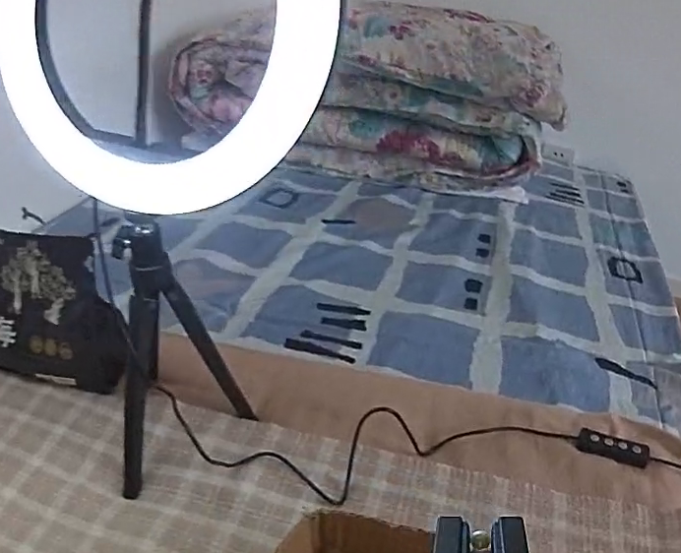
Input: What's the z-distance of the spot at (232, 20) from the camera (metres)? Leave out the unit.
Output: 1.089
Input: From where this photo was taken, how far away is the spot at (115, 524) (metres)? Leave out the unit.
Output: 0.406
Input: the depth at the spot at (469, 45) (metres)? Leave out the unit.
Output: 0.974
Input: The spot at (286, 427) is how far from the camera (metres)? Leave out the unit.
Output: 0.511
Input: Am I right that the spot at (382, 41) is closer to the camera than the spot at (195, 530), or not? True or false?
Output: False
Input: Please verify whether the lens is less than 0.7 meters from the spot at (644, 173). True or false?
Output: False
